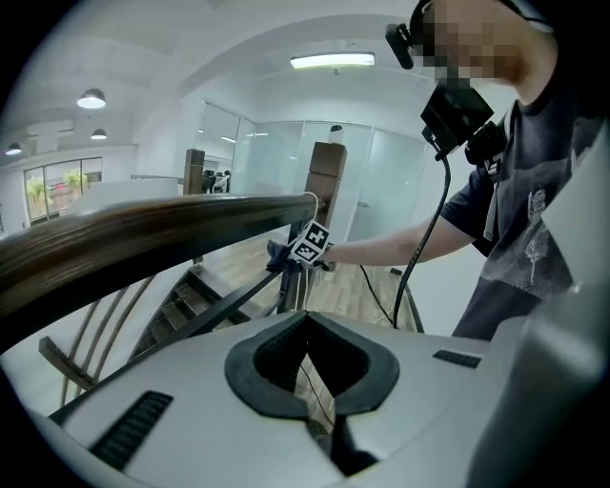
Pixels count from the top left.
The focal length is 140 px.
Q: Could you estimate how far the cloth near (278, 254) is from the camera?
A: 0.45 m
Q: What's the camera depth reading for point (299, 118)?
A: 2.21 m
Q: Estimate the camera's range to point (344, 190).
A: 2.26 m
Q: Estimate how far point (387, 216) lies from the cloth near (278, 254) in the physical scene.
A: 2.22 m
